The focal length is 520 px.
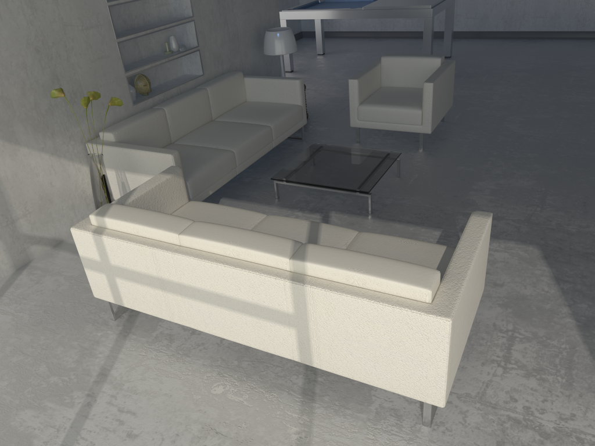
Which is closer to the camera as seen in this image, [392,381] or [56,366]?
[392,381]

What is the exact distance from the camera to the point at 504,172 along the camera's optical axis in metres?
4.00

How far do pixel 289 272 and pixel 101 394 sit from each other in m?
1.10

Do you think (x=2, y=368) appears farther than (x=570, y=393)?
Yes

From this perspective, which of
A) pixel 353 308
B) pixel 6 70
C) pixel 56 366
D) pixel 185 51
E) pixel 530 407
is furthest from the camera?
pixel 185 51

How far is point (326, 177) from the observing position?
3762mm

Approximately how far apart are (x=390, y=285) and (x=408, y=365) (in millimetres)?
324

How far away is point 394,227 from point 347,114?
7.97 feet

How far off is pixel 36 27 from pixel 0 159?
862 mm

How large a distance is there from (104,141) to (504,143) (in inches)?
130

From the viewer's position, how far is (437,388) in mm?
1924

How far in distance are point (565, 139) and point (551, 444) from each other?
3.24 metres

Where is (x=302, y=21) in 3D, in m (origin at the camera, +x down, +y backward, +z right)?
(-3.70, -9.47, 0.09)

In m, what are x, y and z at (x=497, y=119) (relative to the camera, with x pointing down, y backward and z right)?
(-1.00, -5.01, 1.95)

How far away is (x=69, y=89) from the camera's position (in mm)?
3520

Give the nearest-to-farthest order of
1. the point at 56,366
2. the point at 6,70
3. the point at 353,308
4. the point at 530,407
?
1. the point at 353,308
2. the point at 530,407
3. the point at 56,366
4. the point at 6,70

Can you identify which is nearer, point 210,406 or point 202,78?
point 210,406

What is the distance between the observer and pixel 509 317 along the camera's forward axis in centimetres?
259

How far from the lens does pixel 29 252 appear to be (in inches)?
136

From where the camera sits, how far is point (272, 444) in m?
2.07

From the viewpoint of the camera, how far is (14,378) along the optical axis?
2.52 metres

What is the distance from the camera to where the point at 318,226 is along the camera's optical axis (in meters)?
2.79

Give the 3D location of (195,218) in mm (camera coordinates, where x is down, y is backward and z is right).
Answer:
(-25, -2979, -590)
